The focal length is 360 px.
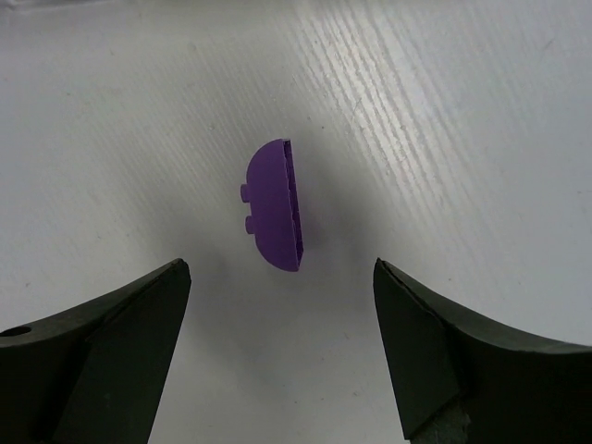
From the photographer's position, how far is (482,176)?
0.187 meters

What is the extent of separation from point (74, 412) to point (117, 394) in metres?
0.017

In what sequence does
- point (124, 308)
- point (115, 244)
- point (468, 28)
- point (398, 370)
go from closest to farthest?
point (124, 308)
point (398, 370)
point (468, 28)
point (115, 244)

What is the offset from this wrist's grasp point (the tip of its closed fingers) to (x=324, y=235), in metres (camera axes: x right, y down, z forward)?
(0.022, -0.012, 0.054)

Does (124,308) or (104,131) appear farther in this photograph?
(104,131)

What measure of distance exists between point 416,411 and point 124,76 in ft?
0.669

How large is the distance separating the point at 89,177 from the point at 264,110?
109 millimetres

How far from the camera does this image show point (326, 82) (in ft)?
0.602

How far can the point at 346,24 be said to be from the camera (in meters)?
0.176

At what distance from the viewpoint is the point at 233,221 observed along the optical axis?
0.206 m

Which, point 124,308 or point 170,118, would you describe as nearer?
point 124,308

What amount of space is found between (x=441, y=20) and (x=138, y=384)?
196mm

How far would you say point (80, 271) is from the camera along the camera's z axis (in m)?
0.223

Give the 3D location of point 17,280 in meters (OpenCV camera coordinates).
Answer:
(-0.179, 0.034, 0.229)

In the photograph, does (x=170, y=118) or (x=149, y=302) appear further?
(x=170, y=118)

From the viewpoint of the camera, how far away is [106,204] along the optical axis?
211mm

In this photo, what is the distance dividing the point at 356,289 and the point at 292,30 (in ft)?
0.463

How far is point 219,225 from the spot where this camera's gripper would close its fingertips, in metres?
0.071

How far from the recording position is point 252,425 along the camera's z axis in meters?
0.239

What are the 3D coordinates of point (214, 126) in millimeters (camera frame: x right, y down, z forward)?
(-44, -54, 194)

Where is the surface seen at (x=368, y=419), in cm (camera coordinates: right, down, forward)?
(4.6, 12.2, 22.9)

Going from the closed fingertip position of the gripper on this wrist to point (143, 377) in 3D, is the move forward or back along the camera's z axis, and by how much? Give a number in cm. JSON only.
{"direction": "back", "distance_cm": 4.5}

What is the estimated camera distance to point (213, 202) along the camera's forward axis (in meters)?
0.204

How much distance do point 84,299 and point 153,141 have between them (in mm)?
111

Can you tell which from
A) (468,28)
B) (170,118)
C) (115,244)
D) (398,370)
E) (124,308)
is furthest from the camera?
(115,244)

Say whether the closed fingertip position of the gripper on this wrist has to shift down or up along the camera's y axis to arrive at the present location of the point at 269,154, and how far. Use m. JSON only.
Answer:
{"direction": "up", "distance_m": 0.050}

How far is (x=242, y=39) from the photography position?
0.182 m
